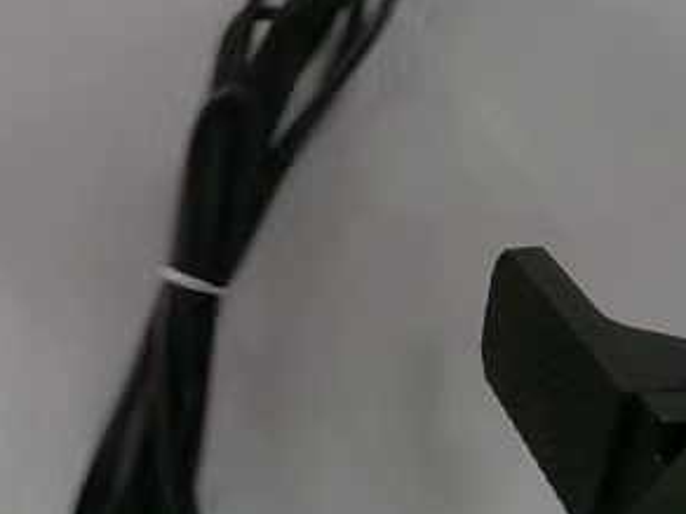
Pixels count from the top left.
**What depth would a depth sensor at the camera report for pixel (198, 357)? Reply in plain English.**
Seen from the camera, pixel (198, 357) lies at a depth of 0.181 metres.

**What depth would a depth sensor at the camera report for pixel (315, 99)? Reply in plain English.**
Seen from the camera, pixel (315, 99) lies at a depth of 0.191 metres.

**What depth would a depth sensor at the camera report for pixel (395, 449)? Reply in plain English.**
Seen from the camera, pixel (395, 449) lies at a depth of 0.194 metres.

**What depth would a depth sensor at the camera report for pixel (111, 381)? Reply in plain English.**
Seen from the camera, pixel (111, 381) lies at a depth of 0.189 metres.

**What depth would a depth sensor at the camera report for pixel (473, 240)? Reply in plain English.**
Seen from the camera, pixel (473, 240) lies at a depth of 0.196 metres.

**What depth would a depth sensor at the camera report for pixel (466, 31)? Reply in plain English.**
Seen from the camera, pixel (466, 31) lies at a depth of 0.197 metres.

**what is distance between pixel (24, 397) and pixel (111, 381)
Reply in plain English.**
Going straight from pixel (24, 397) to pixel (111, 381) covers 0.017 metres.

